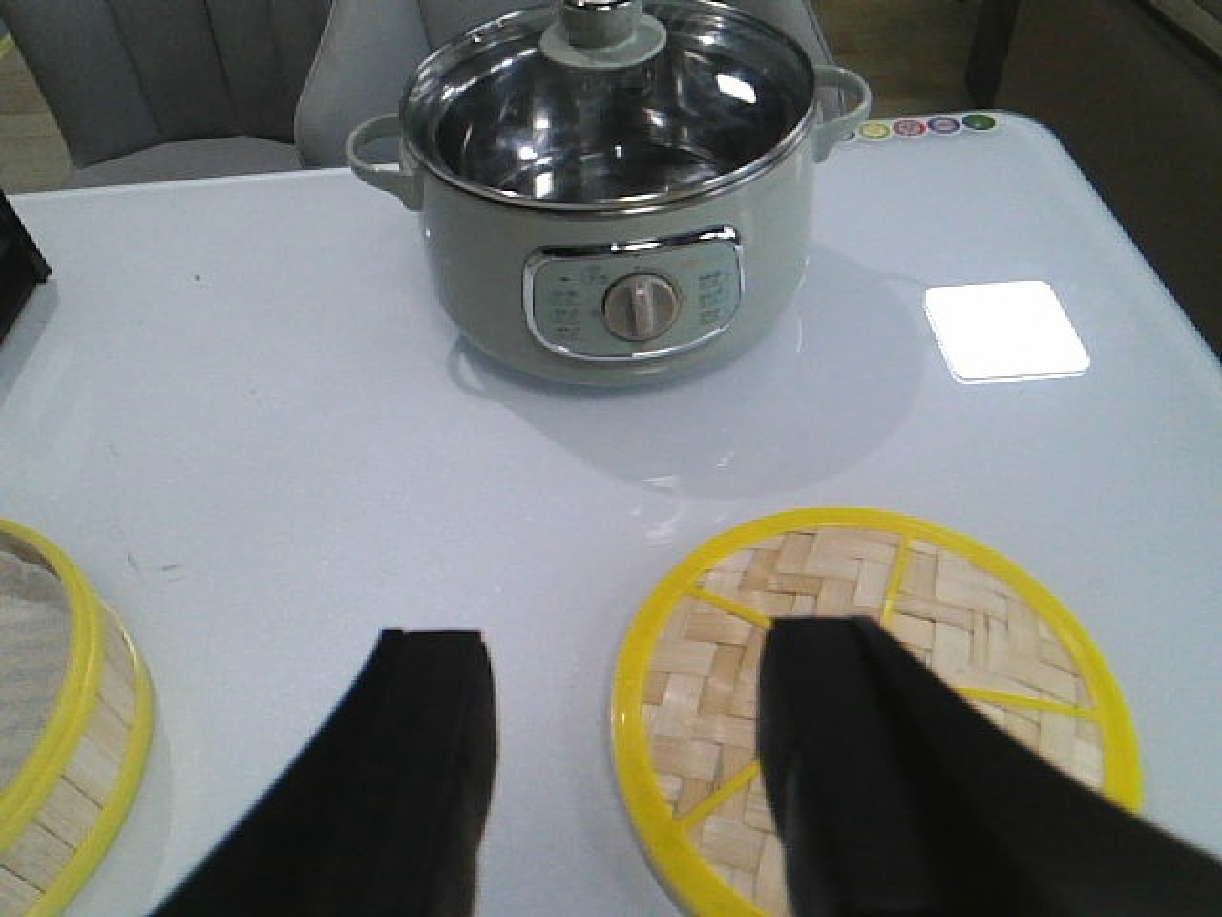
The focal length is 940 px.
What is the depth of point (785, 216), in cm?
52.2
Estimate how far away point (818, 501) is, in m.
0.516
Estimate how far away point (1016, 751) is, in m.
0.079
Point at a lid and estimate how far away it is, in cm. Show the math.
Position in the image: (680, 106)
Edges: (401, 105), (812, 105)
Size in the image = 812 − 401 = 411 px
Real size ≈ 23.2 cm
Depth = focal length × real size / size in the image = 940 × 23.2 / 411 = 53.1 cm
